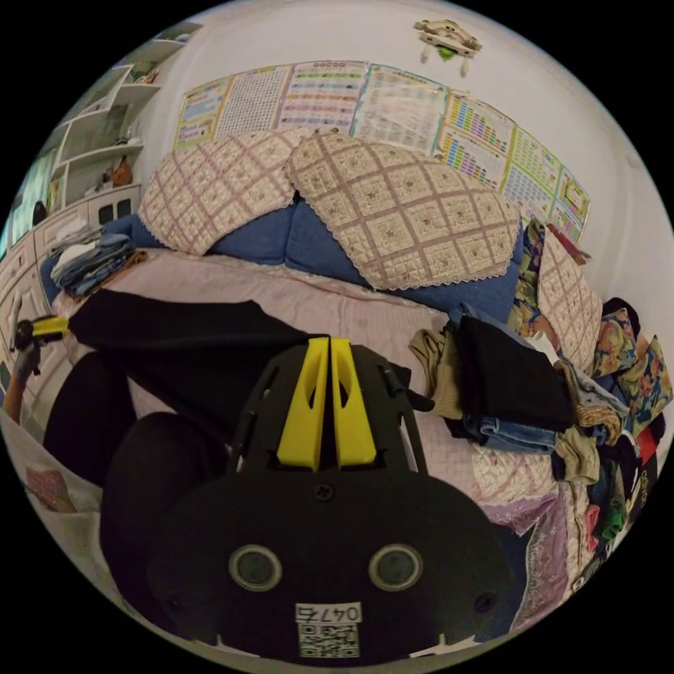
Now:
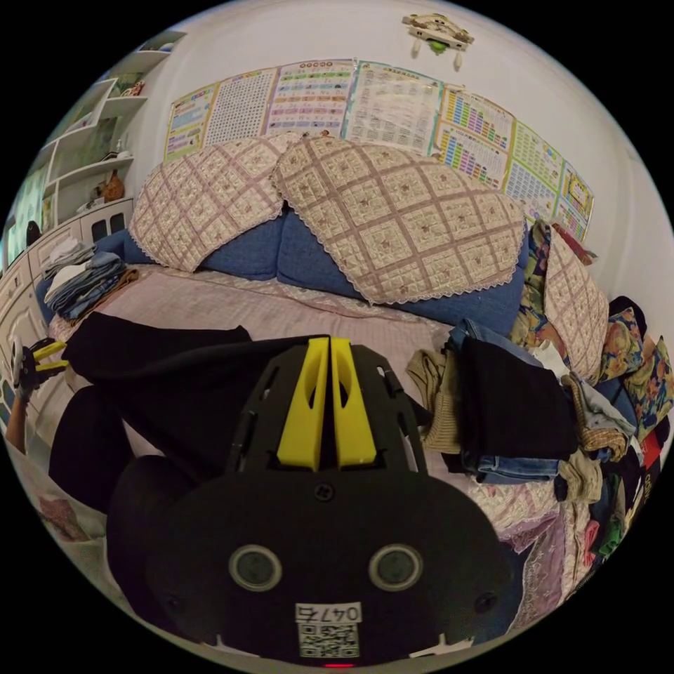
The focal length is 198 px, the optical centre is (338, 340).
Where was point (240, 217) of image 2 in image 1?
[253, 203]
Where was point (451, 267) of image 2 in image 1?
[449, 257]
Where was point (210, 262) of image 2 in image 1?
[220, 246]
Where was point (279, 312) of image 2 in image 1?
[289, 292]
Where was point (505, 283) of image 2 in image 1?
[500, 275]
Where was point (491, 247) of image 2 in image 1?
[487, 241]
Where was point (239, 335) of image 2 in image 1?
[250, 311]
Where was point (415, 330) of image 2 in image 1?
[416, 314]
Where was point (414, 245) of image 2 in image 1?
[416, 236]
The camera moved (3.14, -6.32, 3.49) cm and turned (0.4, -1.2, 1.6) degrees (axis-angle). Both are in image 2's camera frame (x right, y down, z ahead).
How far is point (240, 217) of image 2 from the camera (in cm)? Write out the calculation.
In image 1: (253, 203)
Lens distortion: too large to triangulate
Depth: about 62.9 cm
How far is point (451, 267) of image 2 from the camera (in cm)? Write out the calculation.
In image 1: (449, 257)
Lens distortion: too large to triangulate
Depth: about 59.7 cm
